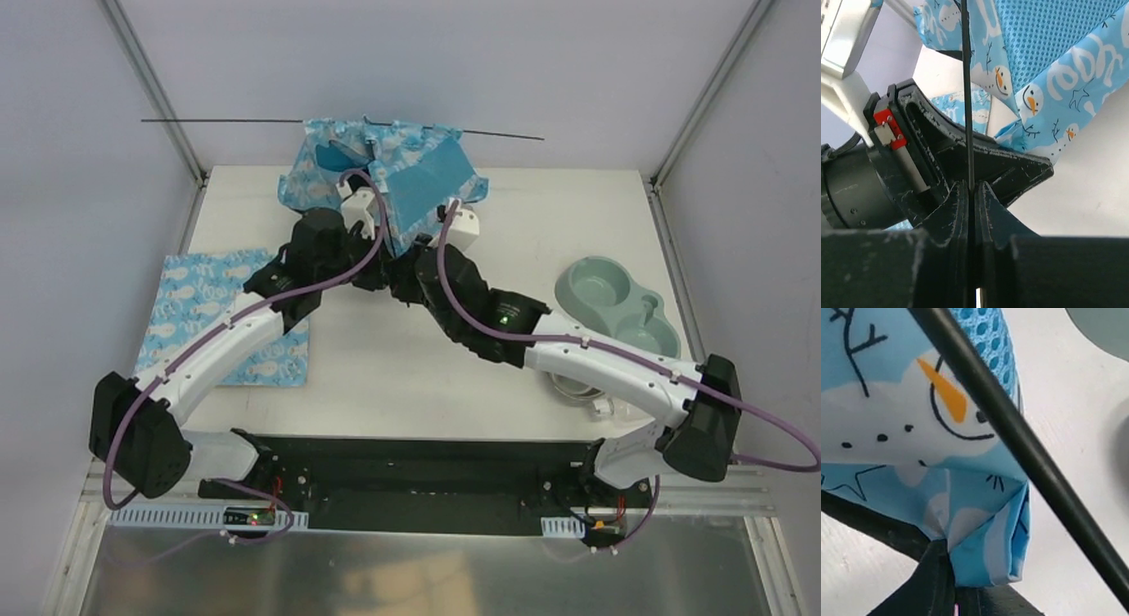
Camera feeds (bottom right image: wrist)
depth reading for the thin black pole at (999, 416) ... 8 centimeters.
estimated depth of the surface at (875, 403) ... 10 centimeters.
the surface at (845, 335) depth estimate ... 9 centimeters.
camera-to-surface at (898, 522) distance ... 13 centimeters.
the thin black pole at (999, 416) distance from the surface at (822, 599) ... 28 centimeters.
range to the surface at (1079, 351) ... 49 centimeters.
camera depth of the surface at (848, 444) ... 11 centimeters.
